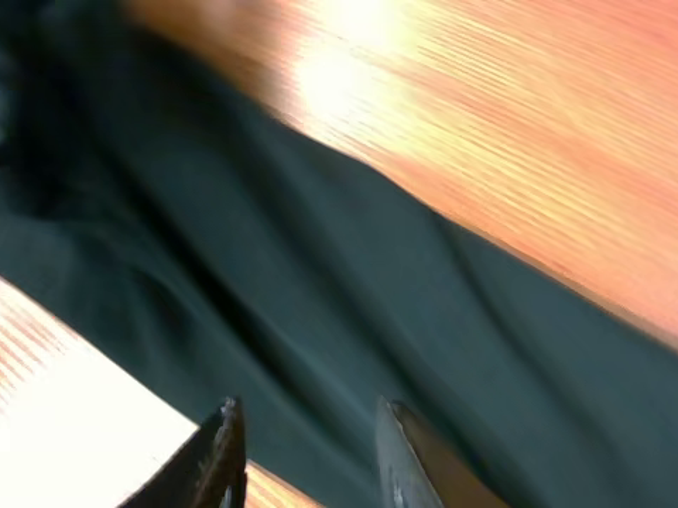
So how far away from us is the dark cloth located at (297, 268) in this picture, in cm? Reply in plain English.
About 21.6 cm from the camera.

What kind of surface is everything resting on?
A shiny, orange-brown wood-grained surface

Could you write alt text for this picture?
A dark, softly folded piece of fabric lies diagonally across a wood-grained surface, with gripper tips at the bottom edge.

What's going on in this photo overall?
A dark, greenish-black piece of fabric is stretched diagonally across the view, with soft folds running along it. Two gripper tips poke in at the bottom, and bright light reflects off the surface around the fabric. The picture is rather blurry.

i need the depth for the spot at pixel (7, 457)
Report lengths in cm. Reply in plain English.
I'd estimate 26.8 cm.

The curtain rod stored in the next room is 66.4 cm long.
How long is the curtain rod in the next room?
66.4 cm

